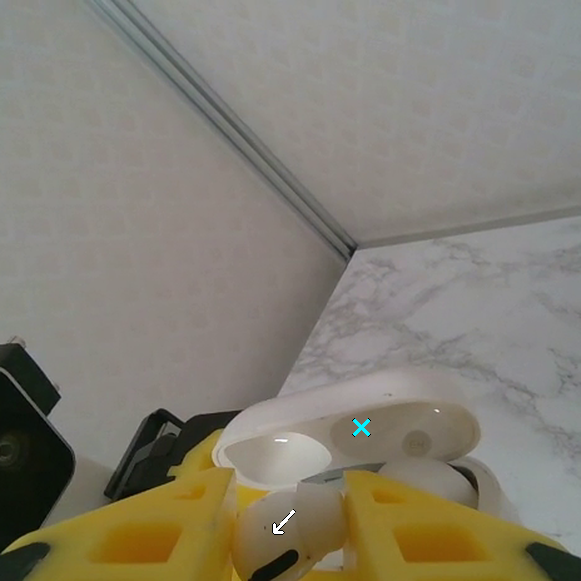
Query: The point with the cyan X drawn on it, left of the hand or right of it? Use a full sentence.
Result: To line up with the point with the cyan X drawn on it, the gripper must shift right.
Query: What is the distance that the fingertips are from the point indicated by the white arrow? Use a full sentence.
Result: The straight-line distance between the gripper tips and the point indicated by the white arrow is 0.4in.
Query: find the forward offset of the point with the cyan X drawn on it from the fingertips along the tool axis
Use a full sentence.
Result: The approach-axis offset between the TCP and the point with the cyan X drawn on it is 0.4in.
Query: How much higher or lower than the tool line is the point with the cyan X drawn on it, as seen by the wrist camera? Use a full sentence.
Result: The TCP, moving up or down in the tool frame to center on the point with the cyan X drawn on it, needs to go 0.3in up.
